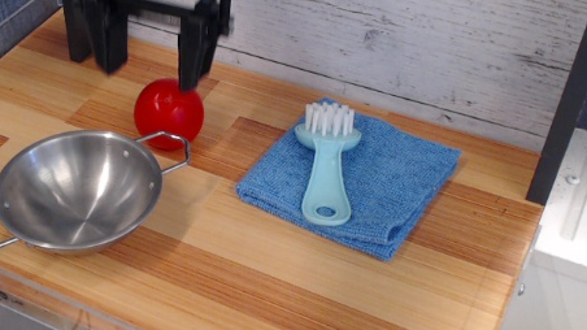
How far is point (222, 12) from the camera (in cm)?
45.2
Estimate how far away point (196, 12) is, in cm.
45.3
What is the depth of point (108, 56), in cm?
49.1
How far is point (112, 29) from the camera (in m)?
0.486
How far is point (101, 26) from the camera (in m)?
0.476
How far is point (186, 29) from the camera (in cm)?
45.4
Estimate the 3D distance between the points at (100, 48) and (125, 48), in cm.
2.7
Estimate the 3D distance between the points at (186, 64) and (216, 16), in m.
0.033
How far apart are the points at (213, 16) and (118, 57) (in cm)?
7.8
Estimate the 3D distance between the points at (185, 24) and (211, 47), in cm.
3.5
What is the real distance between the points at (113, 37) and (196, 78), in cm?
6.1
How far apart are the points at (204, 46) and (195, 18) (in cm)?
1.7
